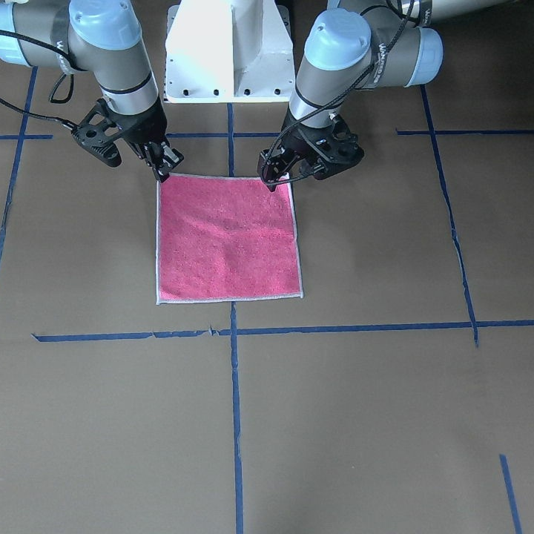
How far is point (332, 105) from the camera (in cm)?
69.4
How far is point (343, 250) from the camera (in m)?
0.908
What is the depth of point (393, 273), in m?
0.890
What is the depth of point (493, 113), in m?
1.059
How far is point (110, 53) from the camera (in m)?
0.631
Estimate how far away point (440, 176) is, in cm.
97.7
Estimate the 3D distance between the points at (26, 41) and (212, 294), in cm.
44.5
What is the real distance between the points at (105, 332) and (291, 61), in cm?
66.4
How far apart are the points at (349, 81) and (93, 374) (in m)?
0.576
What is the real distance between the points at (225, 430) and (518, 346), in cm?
49.9
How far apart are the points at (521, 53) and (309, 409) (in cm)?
91.4
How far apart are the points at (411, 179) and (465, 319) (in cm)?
28.3
